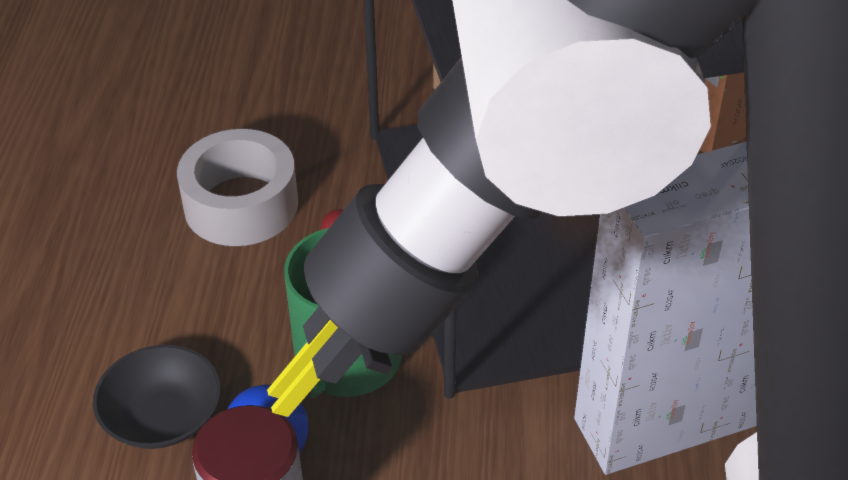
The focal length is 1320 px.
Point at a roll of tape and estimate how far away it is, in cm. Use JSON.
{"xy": [232, 163], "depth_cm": 125.4}
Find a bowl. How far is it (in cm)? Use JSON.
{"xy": [156, 396], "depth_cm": 108.3}
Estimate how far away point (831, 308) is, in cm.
64.5
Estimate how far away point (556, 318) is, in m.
1.132
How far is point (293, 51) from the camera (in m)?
1.403
